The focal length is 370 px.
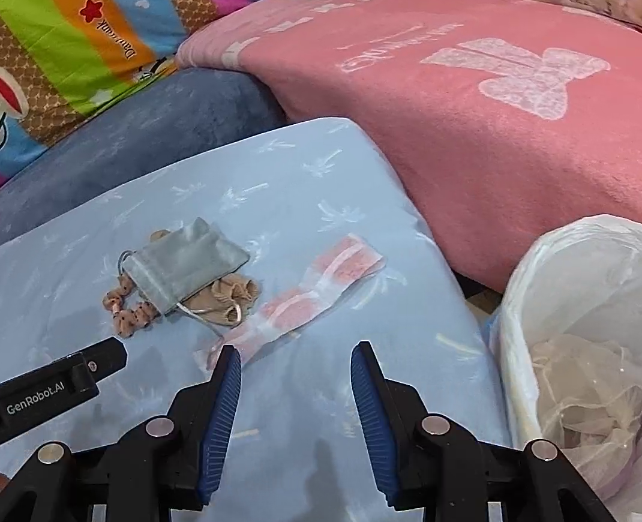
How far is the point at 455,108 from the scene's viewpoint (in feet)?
1.193

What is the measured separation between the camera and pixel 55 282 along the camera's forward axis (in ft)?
1.230

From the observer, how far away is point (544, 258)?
239 millimetres

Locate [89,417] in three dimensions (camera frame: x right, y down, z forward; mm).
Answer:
(-189, 129, 242)

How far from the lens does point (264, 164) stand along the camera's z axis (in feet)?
1.404

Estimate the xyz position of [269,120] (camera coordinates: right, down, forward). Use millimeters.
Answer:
(-109, -310, 773)

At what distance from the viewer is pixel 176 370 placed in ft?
0.855

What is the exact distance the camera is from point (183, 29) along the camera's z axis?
0.880 m

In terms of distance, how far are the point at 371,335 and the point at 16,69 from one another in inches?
39.91

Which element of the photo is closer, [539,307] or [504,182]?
[539,307]

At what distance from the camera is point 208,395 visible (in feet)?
0.297

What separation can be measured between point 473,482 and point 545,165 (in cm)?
33.4

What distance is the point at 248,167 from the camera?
42.8 centimetres

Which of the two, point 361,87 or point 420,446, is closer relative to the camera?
point 420,446

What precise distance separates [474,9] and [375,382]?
834 mm

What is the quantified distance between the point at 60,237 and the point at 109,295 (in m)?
0.234

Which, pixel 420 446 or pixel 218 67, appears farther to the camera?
pixel 218 67
